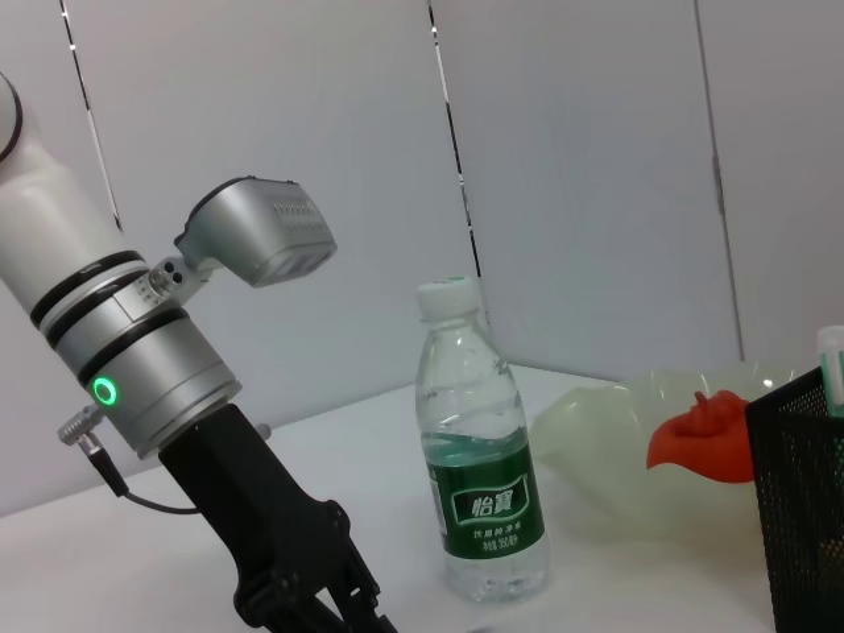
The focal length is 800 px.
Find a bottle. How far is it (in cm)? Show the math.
Position in the image: (470, 414)
Opposite edges: (446, 280), (504, 600)
Size in pixels = sqrt((504 - 446)**2 + (600 - 280)**2) = 325 px
Physical size ~ 17.8 cm
Depth = focal length * physical size / size in pixels = 800 * 17.8 / 325 = 43.8 cm
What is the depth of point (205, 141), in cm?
86.0
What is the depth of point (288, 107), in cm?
89.7
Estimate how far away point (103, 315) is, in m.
0.35
